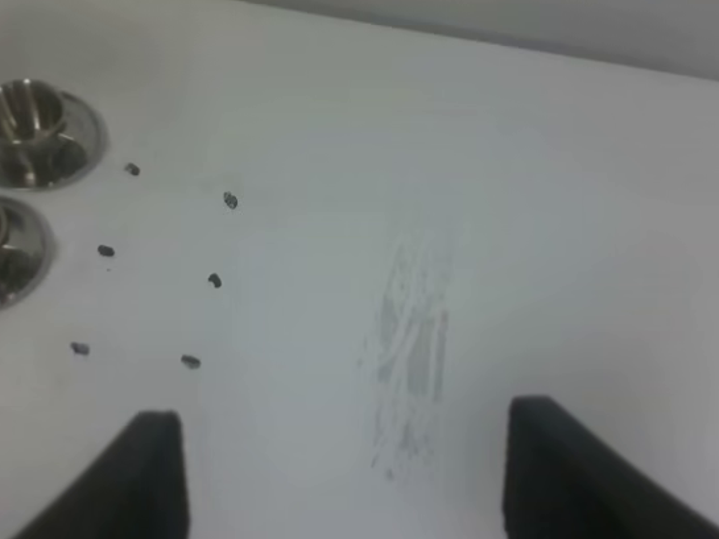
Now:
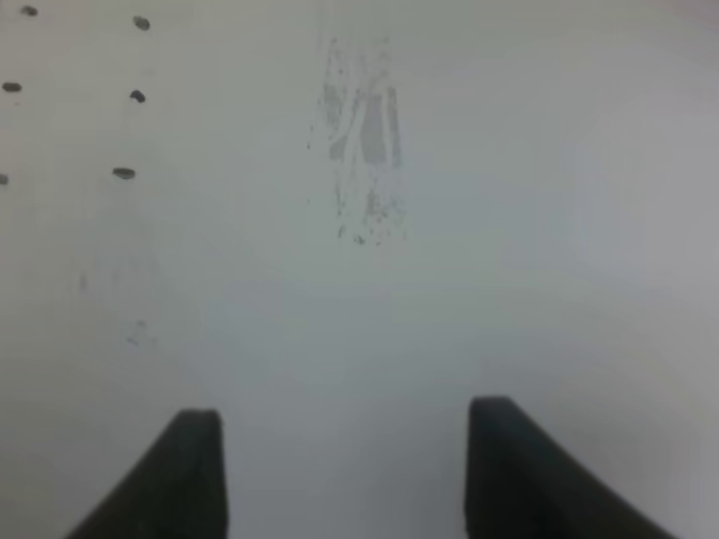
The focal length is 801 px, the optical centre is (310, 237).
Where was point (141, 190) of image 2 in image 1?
[204, 381]
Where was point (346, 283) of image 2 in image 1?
[369, 520]
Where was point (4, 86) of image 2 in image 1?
[99, 248]
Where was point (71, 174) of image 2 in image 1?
[145, 354]
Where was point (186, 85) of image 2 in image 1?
[260, 274]
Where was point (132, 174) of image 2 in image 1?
[198, 364]
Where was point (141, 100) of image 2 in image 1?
[218, 285]
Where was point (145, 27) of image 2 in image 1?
[233, 205]
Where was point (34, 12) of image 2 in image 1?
[137, 171]
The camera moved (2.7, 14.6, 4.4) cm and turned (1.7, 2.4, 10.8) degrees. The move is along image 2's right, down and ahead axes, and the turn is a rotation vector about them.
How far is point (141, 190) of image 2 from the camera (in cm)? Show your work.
Match in image 1: (204, 381)
Lens distortion: small
With the camera's turn undone = (204, 381) rotated by (-1.7, -2.4, -10.8) degrees = (201, 427)
Disparity in y = 427 - 190 = 237 px
Pixels from centre = 427 - 237 = 190 px
Depth = (focal length × move down - pixels from centre × move ahead) / disparity = (801 × 14.6 - 190 × 4.4) / 237 = (11694.6 - 836) / 237 = 10858.6 / 237 = 45.8 cm
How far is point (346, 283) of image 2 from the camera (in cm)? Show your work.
Match in image 1: (369, 520)
Lens distortion: small
With the camera's turn undone = (369, 520) rotated by (-1.7, -2.4, -10.8) degrees = (391, 533)
Disparity in y = 533 - 283 = 250 px
Pixels from centre = 533 - 237 = 296 px
Depth = (focal length × move down - pixels from centre × move ahead) / disparity = (801 × 14.6 - 296 × 4.4) / 250 = (11694.6 - 1302.4) / 250 = 10392.2 / 250 = 41.6 cm
